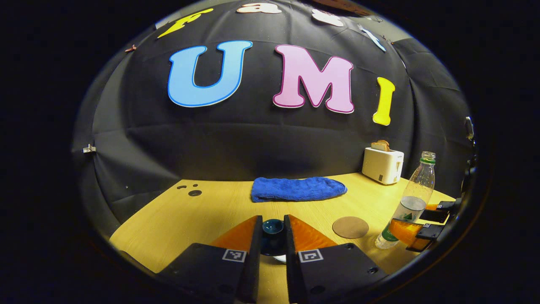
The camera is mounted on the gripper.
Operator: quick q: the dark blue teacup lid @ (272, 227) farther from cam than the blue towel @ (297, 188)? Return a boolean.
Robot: false
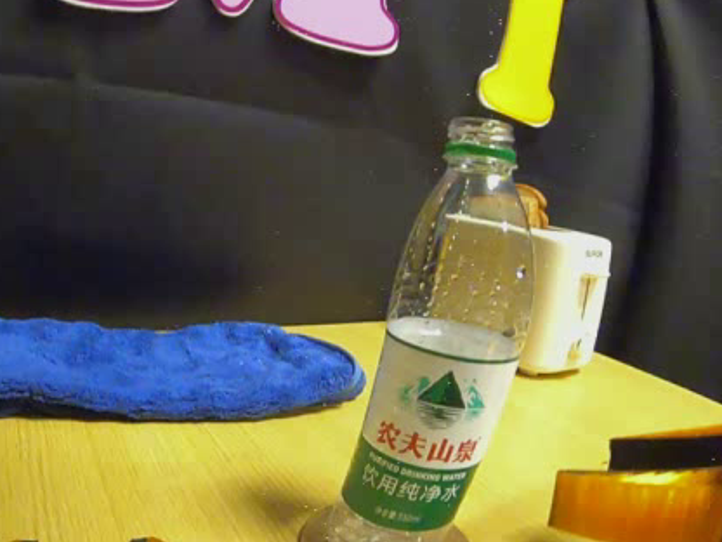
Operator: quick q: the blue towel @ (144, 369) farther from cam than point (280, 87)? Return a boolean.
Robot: false
